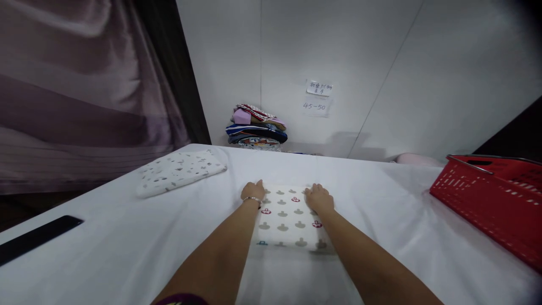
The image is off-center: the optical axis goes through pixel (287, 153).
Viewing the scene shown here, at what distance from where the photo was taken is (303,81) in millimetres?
1054

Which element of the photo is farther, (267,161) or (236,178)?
(267,161)

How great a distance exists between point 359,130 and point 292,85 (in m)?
0.877

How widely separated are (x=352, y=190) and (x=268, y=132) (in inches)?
28.82

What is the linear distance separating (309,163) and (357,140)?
0.995m

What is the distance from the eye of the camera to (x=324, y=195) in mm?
477

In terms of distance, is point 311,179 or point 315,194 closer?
point 315,194

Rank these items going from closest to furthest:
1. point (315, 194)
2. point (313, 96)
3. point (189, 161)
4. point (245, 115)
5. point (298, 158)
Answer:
1. point (315, 194)
2. point (189, 161)
3. point (298, 158)
4. point (245, 115)
5. point (313, 96)

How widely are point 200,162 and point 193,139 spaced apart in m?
1.346

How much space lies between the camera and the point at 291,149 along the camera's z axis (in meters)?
1.484

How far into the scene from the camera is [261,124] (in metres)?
0.976

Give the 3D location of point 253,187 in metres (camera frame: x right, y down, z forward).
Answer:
(-0.122, 0.163, 0.468)

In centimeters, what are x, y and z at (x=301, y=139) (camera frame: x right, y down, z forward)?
(15.8, -19.6, 142.3)

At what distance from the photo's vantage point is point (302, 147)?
1490 millimetres

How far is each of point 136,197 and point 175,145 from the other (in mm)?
1174

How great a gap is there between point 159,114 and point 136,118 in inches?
5.95

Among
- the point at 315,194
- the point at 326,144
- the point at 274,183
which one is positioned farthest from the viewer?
the point at 326,144

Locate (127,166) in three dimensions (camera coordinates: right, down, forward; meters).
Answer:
(-1.333, 0.155, 1.097)

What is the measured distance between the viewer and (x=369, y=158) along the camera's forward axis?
1.589m

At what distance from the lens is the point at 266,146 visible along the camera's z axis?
40.13 inches

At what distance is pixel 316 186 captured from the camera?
532mm

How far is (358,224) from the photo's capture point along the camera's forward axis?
42.7 centimetres

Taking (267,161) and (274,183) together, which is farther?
(267,161)
